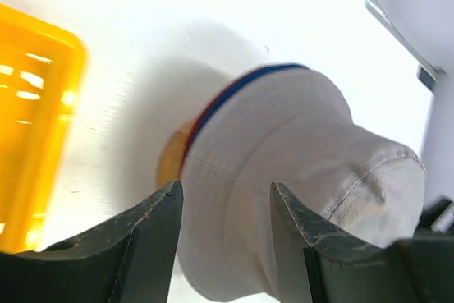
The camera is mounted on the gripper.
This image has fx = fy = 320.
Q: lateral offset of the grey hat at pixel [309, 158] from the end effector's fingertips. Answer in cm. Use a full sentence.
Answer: The side offset from the fingertips to the grey hat at pixel [309, 158] works out to 5.7 cm to the right.
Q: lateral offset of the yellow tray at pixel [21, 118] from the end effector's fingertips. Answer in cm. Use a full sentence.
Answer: The side offset from the fingertips to the yellow tray at pixel [21, 118] works out to 18.7 cm to the left.
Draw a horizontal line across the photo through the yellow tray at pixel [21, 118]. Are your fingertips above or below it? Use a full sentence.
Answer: The fingertips appear below the yellow tray at pixel [21, 118] in the photo.
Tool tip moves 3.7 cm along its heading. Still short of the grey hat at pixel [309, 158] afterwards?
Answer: Yes
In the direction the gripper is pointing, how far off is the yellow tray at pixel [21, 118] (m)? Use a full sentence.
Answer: The yellow tray at pixel [21, 118] lies ahead of the gripper tips, along the gripper axis, by 0.121 m.
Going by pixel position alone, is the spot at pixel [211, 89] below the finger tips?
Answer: No.
